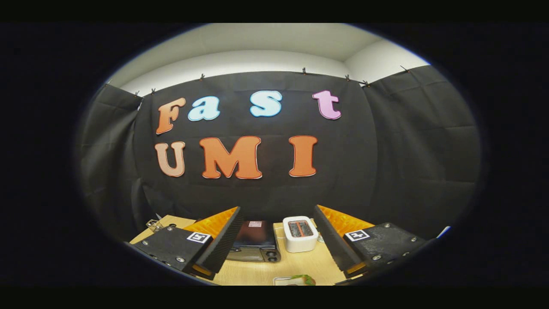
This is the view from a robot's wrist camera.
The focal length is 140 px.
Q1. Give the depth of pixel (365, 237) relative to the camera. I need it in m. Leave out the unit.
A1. 0.062

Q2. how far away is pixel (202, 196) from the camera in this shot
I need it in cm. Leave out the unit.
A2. 76.9

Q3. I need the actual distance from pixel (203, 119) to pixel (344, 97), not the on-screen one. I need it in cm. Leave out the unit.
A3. 98.8

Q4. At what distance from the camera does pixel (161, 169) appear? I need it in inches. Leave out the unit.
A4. 28.8

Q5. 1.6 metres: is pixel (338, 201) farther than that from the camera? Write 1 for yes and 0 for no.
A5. 0

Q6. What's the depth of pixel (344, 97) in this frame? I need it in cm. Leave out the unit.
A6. 85.5

